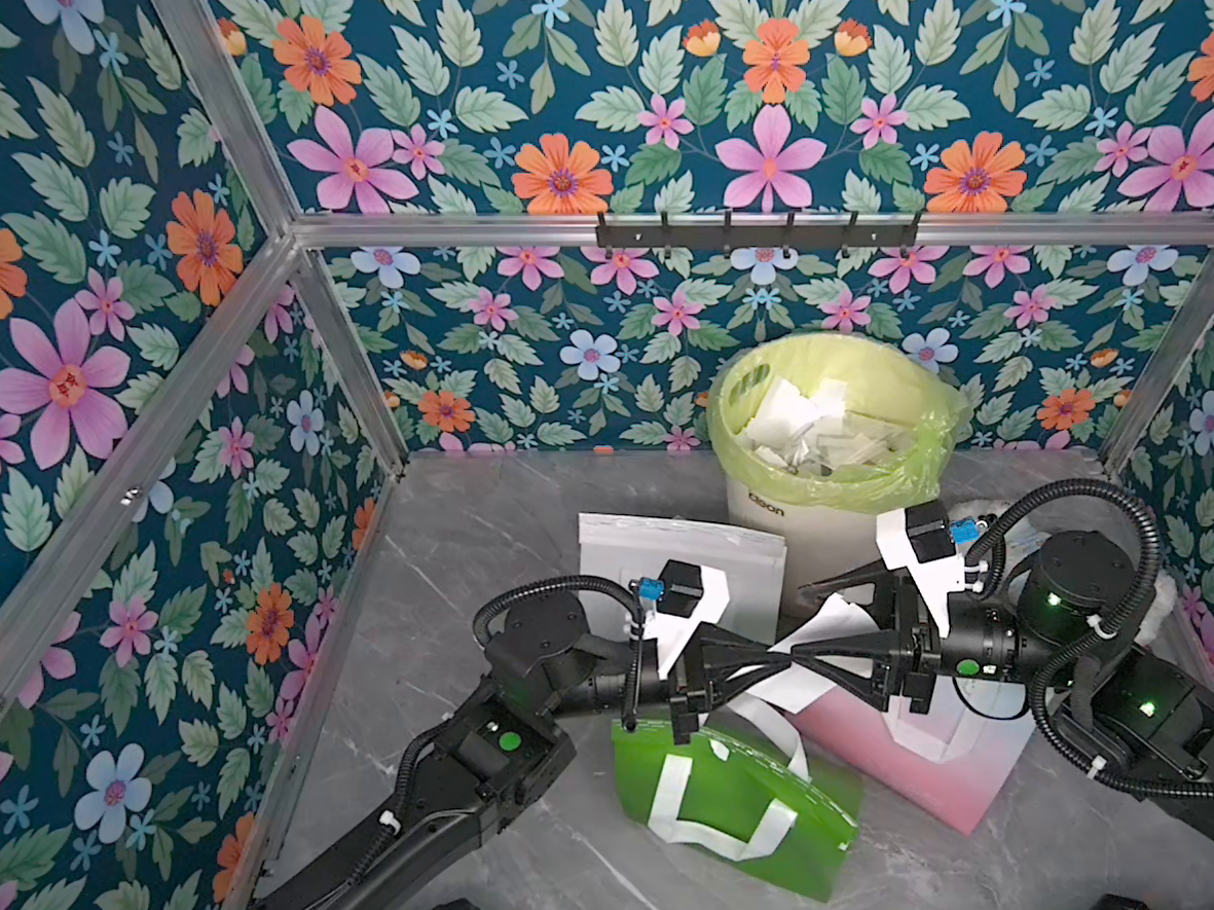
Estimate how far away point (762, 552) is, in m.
0.829
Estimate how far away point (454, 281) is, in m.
1.020
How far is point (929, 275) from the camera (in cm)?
102.2
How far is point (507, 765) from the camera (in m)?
0.536
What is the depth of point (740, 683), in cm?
61.3
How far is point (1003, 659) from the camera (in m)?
0.536
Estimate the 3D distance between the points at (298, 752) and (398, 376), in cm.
55.2
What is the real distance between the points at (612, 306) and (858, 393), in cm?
36.5
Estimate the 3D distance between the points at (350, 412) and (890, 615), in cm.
92.4
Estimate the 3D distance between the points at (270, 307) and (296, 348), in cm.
6.9
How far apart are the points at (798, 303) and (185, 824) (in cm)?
95.9
